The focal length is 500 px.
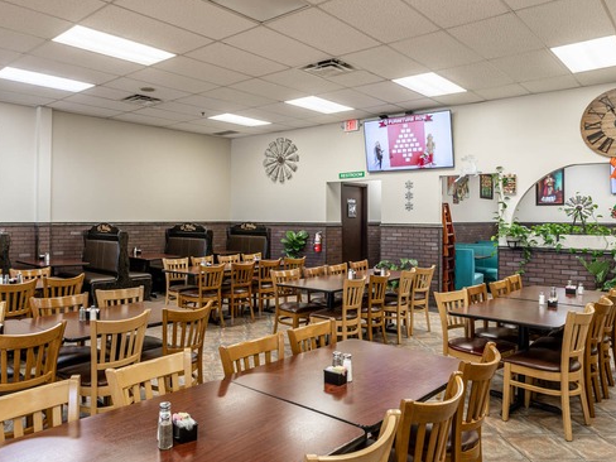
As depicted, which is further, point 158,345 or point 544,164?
point 544,164

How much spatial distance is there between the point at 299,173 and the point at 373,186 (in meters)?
2.33

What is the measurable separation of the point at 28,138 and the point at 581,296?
8070mm

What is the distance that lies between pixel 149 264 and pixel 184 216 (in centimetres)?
174

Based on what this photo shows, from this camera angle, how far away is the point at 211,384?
7.91 ft

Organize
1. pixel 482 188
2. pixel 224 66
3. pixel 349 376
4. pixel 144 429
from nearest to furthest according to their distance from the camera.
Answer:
pixel 144 429 < pixel 349 376 < pixel 224 66 < pixel 482 188

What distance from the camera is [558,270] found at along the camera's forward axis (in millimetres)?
7424

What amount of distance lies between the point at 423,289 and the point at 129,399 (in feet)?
17.0

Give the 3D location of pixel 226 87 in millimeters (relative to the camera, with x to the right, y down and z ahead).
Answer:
(-1157, -2019, 6892)

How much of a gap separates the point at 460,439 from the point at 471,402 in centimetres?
19

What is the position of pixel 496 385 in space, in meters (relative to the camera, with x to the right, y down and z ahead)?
(1.72, 1.43, 4.85)

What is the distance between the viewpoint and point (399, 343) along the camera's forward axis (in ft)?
20.2

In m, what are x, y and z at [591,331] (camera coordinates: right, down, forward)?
(2.18, 0.78, 4.15)

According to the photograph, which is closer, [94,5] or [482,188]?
[94,5]

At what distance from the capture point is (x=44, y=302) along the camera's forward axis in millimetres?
3896

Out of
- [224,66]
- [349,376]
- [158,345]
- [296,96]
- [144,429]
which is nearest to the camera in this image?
[144,429]

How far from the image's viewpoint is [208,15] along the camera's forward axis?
14.3 feet

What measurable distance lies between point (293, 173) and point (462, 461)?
27.2 feet

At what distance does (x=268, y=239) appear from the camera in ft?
34.3

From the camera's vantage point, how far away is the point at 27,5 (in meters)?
3.99

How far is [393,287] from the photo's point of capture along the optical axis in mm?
7848

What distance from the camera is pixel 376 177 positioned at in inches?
362

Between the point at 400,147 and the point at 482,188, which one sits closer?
the point at 400,147
